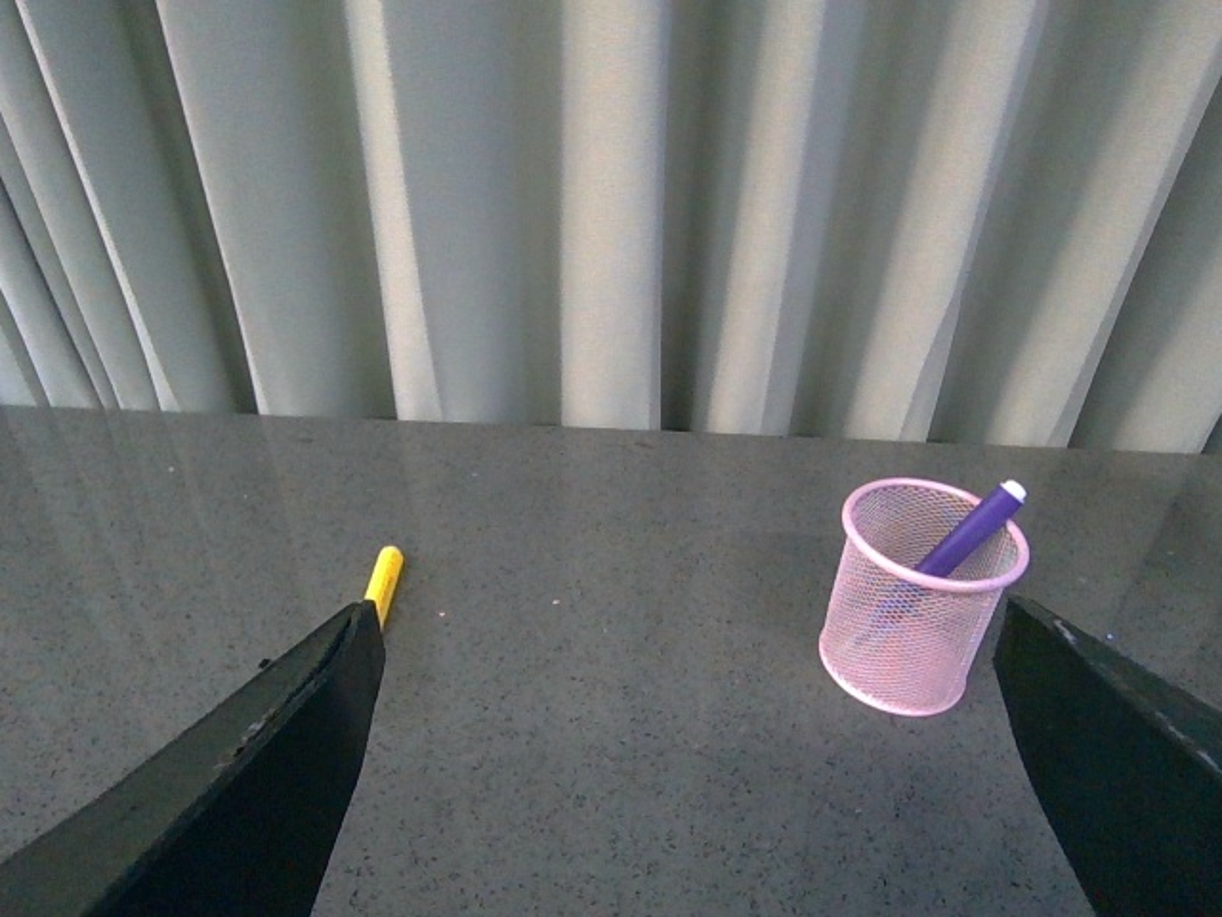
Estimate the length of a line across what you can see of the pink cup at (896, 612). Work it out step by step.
Actual span ≈ 12.5 cm
Edge pixels: (855, 695), (958, 490)
Span in pixels = sqrt((958 - 855)^2 + (695 - 490)^2) = 229 px
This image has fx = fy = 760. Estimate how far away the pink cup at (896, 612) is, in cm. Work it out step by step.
Distance = focal length * actual span / span in pixels = 760 * 12.5 / 229 = 41.5 cm
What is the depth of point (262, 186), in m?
0.566
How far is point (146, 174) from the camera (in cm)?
57.5
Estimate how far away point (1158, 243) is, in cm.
59.9
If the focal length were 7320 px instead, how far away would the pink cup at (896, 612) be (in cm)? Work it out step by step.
Distance = focal length * actual span / span in pixels = 7320 * 12.5 / 229 = 399.6 cm
